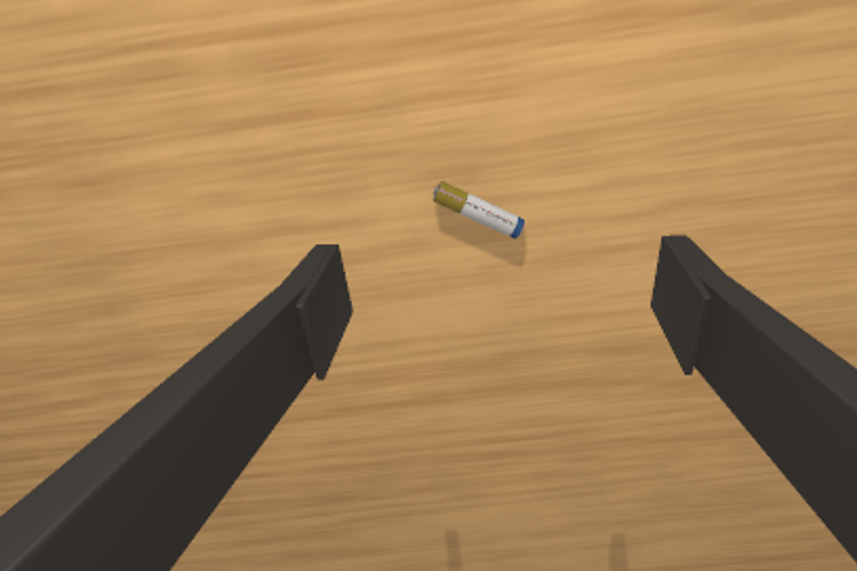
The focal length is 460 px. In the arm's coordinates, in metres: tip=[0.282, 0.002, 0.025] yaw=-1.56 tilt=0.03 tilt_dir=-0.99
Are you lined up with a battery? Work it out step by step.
Battery: at (479, 209)
Where the gripper would land: (490, 156)
Gap right in the image ≈ -0.006 m
Gap up in the image ≈ -0.022 m
Image right, in the arm's axes = (cos(yaw), sin(yaw)) = (cos(-1.56), sin(-1.56)) = (0.011, -1.000)
Image up, in the arm's axes = (-sin(yaw), cos(yaw)) = (1.000, 0.011)
Move = gap right × image right + gap up × image up = -0.006 × (0.011, -1.000) + (-0.022) × (1.000, 0.011) = (-0.022, 0.006) m
Goal = tip + move = (0.282, 0.002) + (-0.022, 0.006) = (0.260, 0.008) m
Length of the move = √((-0.022)² + 0.006²) = 0.023 m
Lined up (within 0.02 m)? 0.023 ≥ 0.02, so no
